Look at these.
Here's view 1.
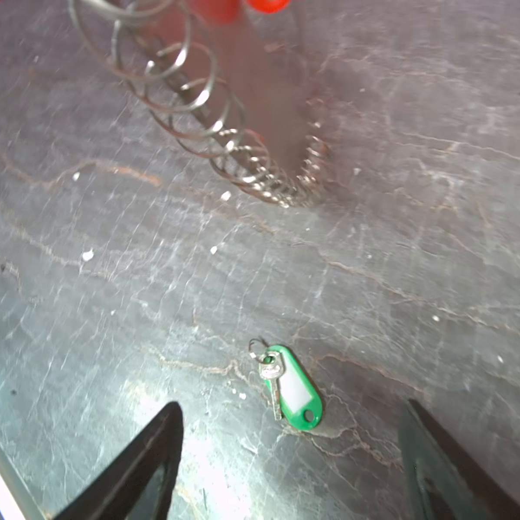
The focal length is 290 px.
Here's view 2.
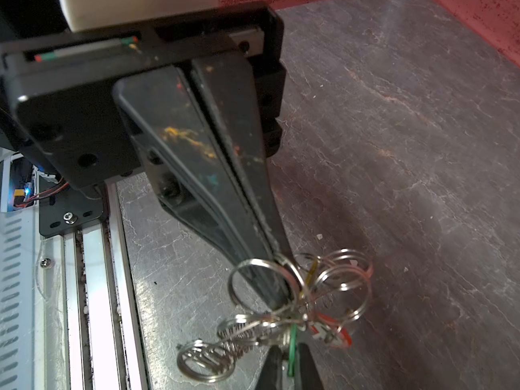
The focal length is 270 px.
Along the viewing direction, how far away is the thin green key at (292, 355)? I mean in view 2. The camera is 3.5 inches from the thin green key at (292, 355).
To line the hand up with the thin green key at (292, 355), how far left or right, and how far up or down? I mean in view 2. 0.1 inches to the right and 0.3 inches up in the end effector's frame.
